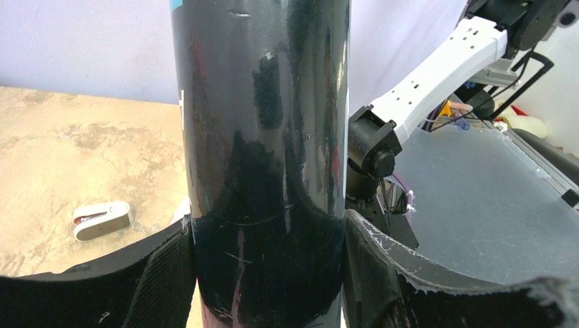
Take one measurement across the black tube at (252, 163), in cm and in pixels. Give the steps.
Physical span ≈ 5.5 cm
Edges: (186, 163), (344, 163)
Span in the image = 344 − 186 = 158 px
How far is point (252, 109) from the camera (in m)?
0.09
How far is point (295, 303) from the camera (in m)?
0.10
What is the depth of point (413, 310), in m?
0.07
